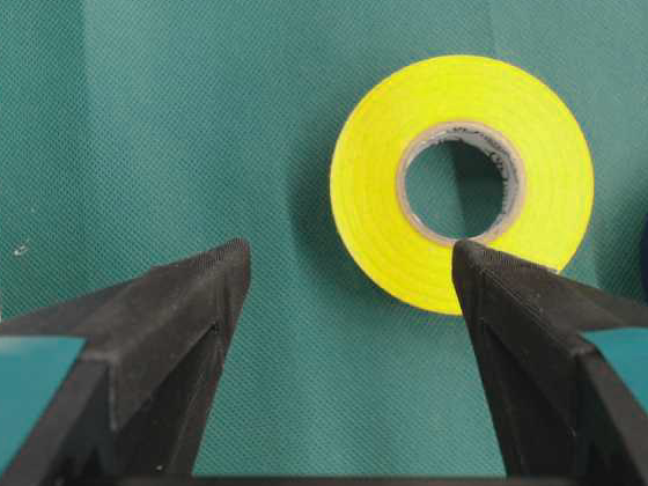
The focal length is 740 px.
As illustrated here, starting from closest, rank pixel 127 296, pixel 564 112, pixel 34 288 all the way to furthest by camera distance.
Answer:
pixel 127 296 → pixel 564 112 → pixel 34 288

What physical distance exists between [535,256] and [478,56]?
0.221 feet

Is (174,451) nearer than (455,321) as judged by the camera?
Yes

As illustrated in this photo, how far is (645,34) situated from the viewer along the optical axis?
0.746 ft

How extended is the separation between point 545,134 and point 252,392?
115mm

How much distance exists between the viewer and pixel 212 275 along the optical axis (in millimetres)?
150

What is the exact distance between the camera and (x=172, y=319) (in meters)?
0.123

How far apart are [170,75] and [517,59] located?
109 mm

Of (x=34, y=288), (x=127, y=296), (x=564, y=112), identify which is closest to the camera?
(x=127, y=296)

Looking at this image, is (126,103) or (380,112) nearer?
(380,112)

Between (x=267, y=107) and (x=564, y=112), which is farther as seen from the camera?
(x=267, y=107)

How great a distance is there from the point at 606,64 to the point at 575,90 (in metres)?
0.013

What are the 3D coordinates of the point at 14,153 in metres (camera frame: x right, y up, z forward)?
(-0.098, 0.028, 0.231)

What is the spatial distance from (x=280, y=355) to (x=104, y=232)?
0.067 m

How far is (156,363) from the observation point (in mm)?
117

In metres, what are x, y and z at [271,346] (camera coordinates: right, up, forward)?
(-0.016, -0.031, 0.225)

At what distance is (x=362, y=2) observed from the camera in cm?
23.2

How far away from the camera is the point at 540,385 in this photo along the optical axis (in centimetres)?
11.2

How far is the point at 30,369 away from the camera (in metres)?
0.094

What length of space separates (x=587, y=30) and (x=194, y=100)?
12.5 cm

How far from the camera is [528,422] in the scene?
0.124 meters

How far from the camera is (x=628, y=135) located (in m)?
0.225

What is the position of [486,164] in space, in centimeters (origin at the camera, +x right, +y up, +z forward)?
(5.0, 2.4, 22.6)
